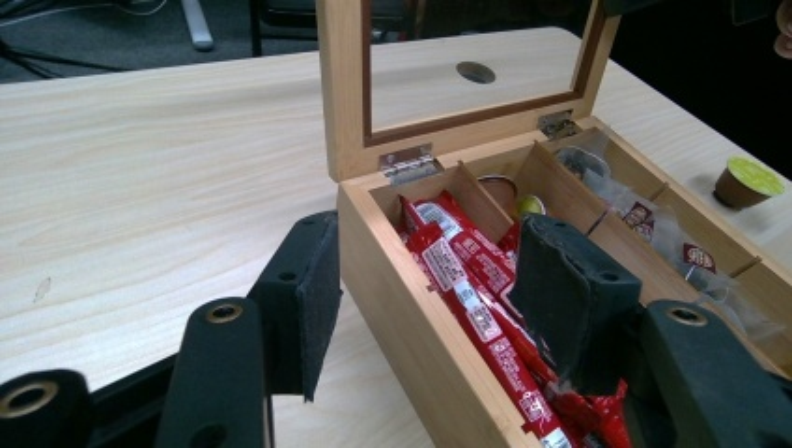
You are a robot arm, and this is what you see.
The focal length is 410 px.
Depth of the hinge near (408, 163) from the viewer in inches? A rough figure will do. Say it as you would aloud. ten inches
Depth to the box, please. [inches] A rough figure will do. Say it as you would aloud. ten inches
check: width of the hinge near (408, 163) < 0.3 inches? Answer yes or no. no
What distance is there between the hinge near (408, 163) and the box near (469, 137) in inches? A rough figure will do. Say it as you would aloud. two inches
